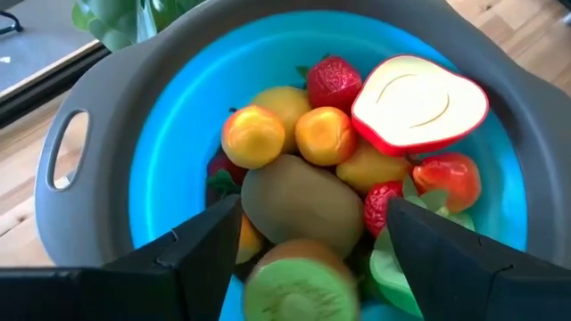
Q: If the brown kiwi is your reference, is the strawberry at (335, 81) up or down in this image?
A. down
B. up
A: B
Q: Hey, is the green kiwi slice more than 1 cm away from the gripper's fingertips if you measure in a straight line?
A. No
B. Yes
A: B
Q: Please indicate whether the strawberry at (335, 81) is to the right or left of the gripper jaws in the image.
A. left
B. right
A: B
